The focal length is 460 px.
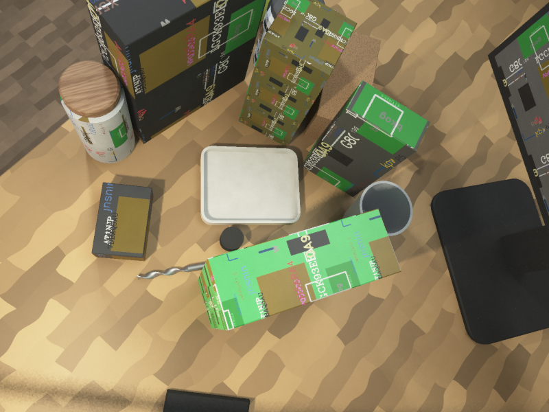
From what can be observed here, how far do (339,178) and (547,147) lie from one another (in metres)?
0.251

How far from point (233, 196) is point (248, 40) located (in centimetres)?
19.6

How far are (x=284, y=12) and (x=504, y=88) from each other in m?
0.324

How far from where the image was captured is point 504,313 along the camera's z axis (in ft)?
2.118

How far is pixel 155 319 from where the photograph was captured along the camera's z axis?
1.846ft

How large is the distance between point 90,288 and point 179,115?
0.802 ft

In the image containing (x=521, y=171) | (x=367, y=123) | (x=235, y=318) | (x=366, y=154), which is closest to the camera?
(x=235, y=318)

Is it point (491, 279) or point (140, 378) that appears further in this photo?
point (491, 279)

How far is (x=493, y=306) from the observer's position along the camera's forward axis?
64.5 centimetres

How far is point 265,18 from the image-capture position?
1.892 feet

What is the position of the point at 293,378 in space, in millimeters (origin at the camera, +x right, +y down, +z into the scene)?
(24, 215, 578)

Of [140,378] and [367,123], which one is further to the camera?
[140,378]

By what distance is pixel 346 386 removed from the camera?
589mm

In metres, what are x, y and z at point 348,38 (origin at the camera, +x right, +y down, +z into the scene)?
(0.076, -0.172, 0.478)

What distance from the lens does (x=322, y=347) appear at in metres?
0.595

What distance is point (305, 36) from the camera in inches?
18.44

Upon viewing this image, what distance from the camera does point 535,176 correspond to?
580 mm
